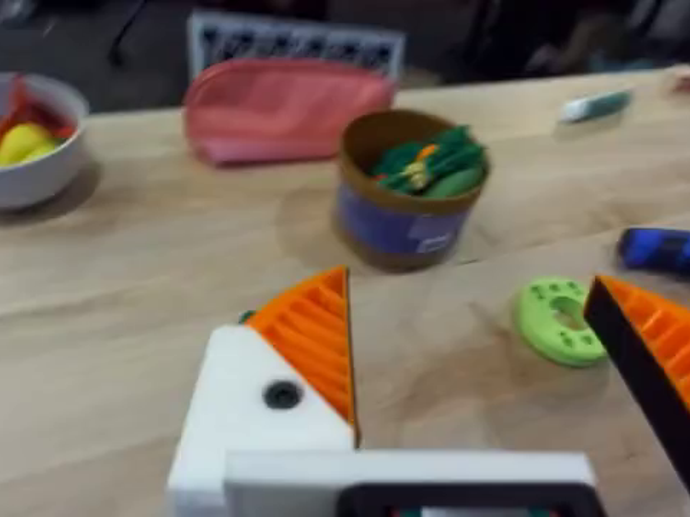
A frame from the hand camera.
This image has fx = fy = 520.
range to the surface at (575, 244): 22 inches
depth of the surface at (506, 359): 17 inches
the surface at (669, 28) depth from viewpoint: 125 inches
the surface at (506, 359)–the surface at (575, 244) distance: 7 inches
the surface at (227, 81) depth from viewpoint: 21 inches
